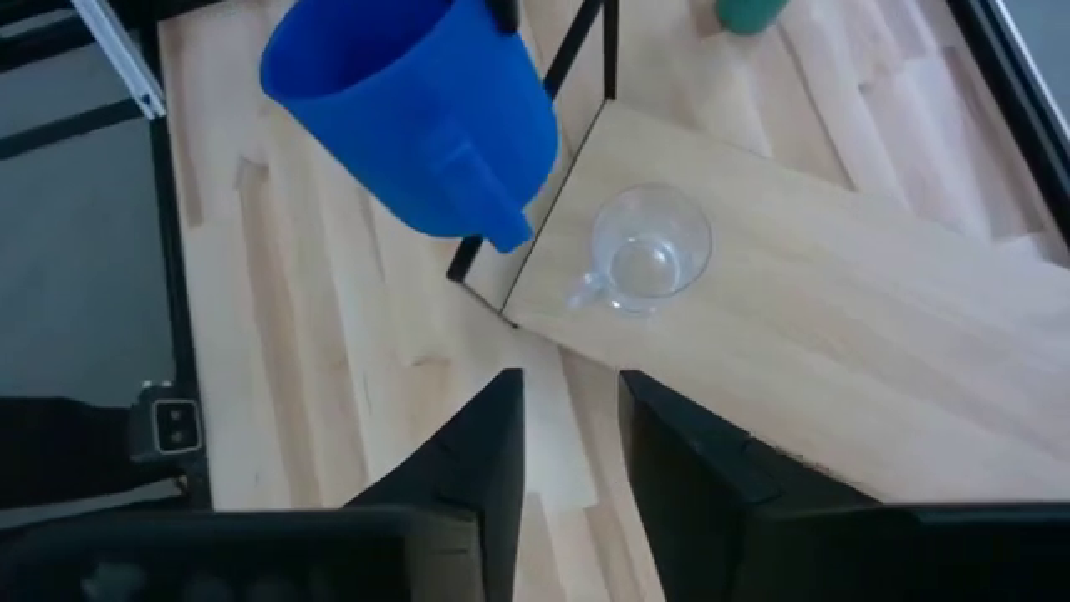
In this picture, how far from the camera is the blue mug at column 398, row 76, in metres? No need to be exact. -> 0.15 metres
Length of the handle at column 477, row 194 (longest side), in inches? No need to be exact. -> 2 inches
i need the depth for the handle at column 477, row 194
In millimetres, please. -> 176 millimetres
